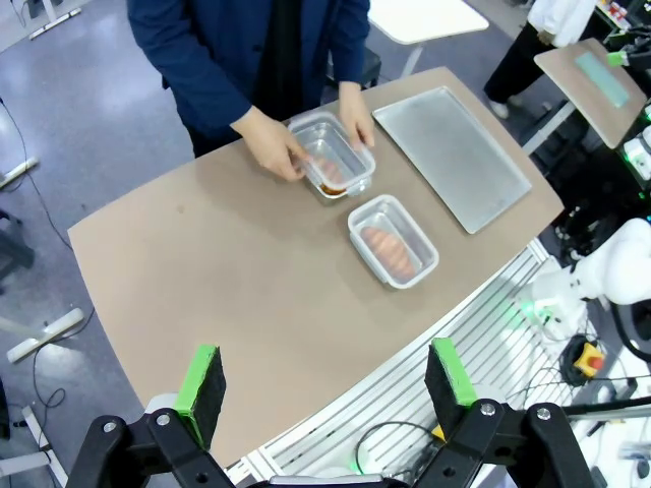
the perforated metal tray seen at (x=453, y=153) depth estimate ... 93.5 centimeters.
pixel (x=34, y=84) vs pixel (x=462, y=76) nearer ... Pixel (x=34, y=84).
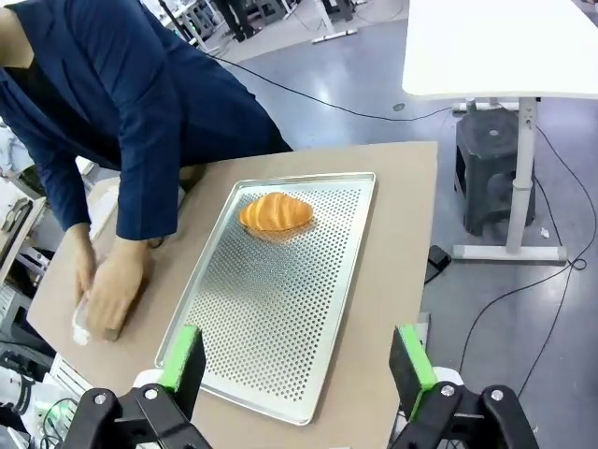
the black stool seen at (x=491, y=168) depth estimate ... 106.3 centimeters.
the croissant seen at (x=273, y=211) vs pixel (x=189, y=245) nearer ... The croissant seen at (x=273, y=211).
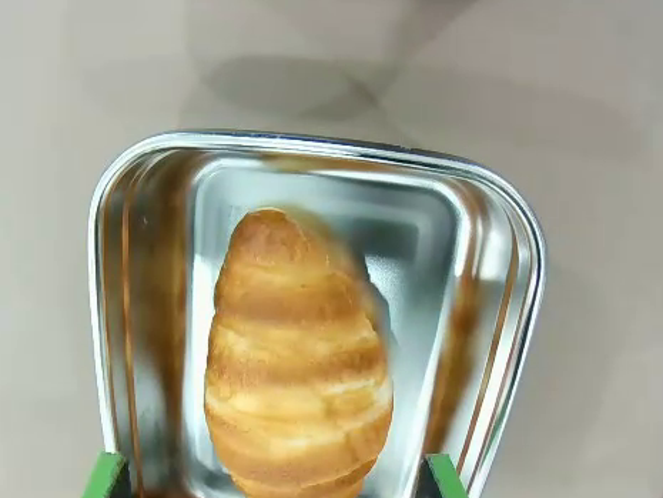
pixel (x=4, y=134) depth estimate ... 18.5 centimeters.
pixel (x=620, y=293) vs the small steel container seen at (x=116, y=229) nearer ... The small steel container seen at (x=116, y=229).
